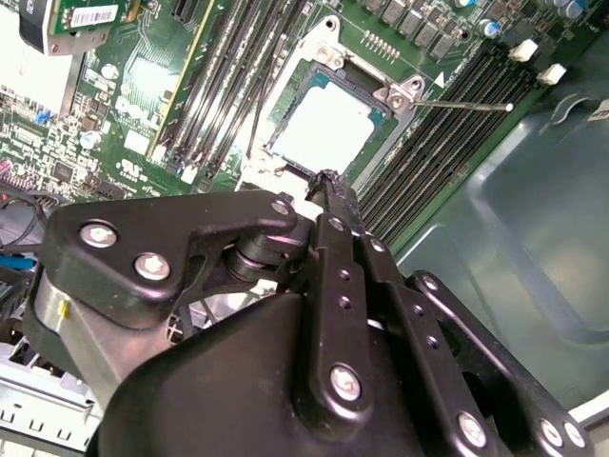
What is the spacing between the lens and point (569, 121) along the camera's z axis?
0.620 feet

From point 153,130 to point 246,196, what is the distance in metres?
0.15

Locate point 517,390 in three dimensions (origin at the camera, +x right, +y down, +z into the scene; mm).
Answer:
(51, 39, 88)

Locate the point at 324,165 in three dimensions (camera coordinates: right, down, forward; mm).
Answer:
(12, -36, 228)

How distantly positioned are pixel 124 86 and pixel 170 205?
162mm

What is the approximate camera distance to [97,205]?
78mm

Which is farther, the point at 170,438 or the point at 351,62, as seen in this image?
the point at 351,62

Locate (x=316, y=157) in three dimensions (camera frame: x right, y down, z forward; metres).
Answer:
(0.008, -0.040, 0.225)

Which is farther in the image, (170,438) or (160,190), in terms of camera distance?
(160,190)

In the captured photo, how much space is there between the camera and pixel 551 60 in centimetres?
19.8

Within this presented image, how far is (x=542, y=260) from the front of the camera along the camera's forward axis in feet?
0.54

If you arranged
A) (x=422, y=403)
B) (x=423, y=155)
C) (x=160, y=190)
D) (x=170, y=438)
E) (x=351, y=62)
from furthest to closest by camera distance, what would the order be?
(x=160, y=190) → (x=423, y=155) → (x=351, y=62) → (x=422, y=403) → (x=170, y=438)

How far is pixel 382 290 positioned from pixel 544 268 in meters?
0.10

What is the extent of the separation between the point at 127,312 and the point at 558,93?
0.760 feet

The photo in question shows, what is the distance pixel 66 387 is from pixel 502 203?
0.29 metres

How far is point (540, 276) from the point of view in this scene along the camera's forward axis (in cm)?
16.1

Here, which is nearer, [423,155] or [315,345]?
[315,345]

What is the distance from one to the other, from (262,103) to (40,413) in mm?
251

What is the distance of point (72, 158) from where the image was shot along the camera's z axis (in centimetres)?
24.0

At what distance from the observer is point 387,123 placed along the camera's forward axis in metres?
0.22

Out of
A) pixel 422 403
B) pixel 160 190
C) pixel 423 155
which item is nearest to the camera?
pixel 422 403

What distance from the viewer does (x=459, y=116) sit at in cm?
21.5

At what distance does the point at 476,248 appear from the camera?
0.668ft
